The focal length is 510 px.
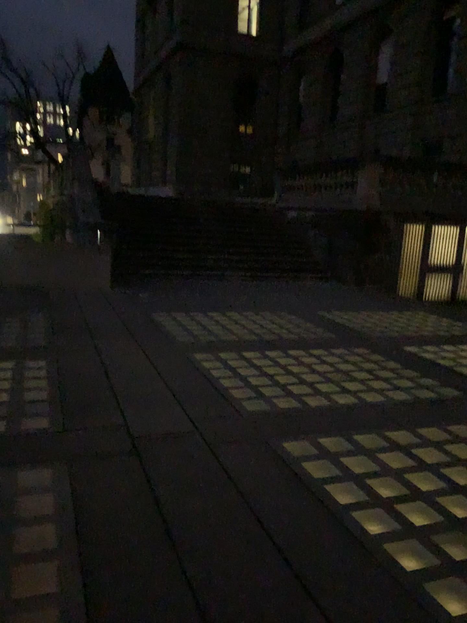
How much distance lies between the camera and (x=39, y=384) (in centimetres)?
408

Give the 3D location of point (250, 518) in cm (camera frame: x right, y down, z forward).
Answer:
(9, 103, 247)

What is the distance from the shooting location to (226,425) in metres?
3.54

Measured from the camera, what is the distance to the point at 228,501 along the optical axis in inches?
103

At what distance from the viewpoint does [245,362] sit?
4930 mm

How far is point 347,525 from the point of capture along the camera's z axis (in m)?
2.47

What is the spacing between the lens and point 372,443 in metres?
3.41

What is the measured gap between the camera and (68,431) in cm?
330

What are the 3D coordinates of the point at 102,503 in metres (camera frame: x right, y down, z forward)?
(-0.64, 0.97, 2.51)

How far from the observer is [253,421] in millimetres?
3652

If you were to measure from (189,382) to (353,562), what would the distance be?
7.77 ft

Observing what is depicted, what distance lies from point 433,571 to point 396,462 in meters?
0.98

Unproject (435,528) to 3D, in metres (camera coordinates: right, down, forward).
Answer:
(0.98, 1.08, 2.48)

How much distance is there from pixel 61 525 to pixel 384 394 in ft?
9.43

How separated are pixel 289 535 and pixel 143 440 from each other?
1210mm

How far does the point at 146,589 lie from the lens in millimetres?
1979

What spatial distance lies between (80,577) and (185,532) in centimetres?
50
